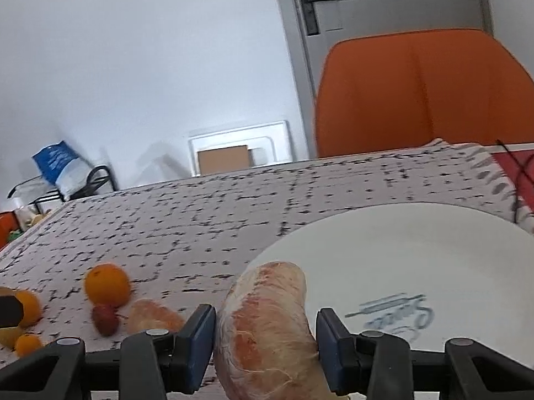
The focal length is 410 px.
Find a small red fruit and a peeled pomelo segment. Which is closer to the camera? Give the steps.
Small red fruit: pixel (105, 318), depth ≈ 29.5 cm
Peeled pomelo segment: pixel (272, 348), depth ≈ 11.2 cm
Depths: 11.2 < 29.5
Answer: peeled pomelo segment
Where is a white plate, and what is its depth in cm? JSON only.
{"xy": [477, 249], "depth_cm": 26.3}
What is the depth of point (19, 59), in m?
1.817
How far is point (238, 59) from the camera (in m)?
1.681
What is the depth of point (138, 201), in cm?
57.6
